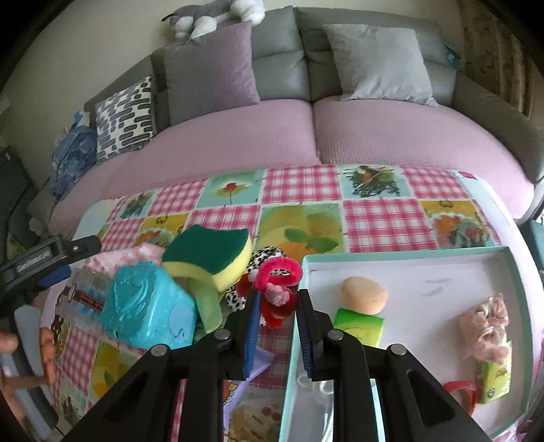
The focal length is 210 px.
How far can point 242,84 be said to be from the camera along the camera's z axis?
0.613 m

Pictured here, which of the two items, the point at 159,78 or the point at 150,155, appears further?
the point at 159,78

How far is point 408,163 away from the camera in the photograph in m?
0.345

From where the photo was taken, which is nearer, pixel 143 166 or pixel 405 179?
pixel 405 179

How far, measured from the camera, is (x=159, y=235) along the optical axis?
0.325 m

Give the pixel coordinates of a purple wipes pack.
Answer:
[257,359]

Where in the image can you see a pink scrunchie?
(487, 323)

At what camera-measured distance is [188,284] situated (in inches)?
8.69

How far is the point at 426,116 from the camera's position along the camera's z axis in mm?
445

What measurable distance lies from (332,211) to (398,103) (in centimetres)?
60.5

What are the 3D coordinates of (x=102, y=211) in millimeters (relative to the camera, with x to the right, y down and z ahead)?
(-492, -81, 441)

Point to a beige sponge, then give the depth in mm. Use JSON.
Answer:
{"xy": [363, 294], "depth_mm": 173}

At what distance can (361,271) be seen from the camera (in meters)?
0.215

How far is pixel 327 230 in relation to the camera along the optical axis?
10.60 inches

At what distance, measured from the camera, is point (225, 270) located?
197 mm

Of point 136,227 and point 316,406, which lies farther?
point 136,227

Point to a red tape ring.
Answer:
(461, 395)

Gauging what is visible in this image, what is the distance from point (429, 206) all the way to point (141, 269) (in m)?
0.382

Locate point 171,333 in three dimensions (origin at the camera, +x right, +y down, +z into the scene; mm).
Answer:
(-100, 89, 169)

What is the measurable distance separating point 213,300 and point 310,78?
91.2 cm

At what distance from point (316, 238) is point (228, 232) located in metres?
0.109

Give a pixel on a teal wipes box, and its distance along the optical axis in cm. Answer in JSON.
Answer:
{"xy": [149, 309], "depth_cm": 14.7}

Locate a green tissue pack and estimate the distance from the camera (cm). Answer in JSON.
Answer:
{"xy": [358, 326], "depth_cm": 16.4}
